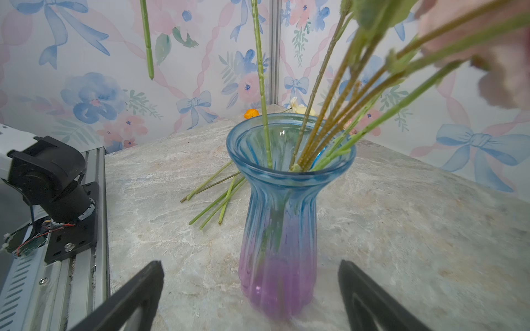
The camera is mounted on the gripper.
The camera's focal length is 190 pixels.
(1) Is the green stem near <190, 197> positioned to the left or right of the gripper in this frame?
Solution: left
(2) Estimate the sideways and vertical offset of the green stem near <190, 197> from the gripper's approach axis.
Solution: 131mm left and 162mm down
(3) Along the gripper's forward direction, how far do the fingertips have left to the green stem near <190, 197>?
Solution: 285mm
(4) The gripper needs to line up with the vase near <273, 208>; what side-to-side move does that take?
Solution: 21mm right
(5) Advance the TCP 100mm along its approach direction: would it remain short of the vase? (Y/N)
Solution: N
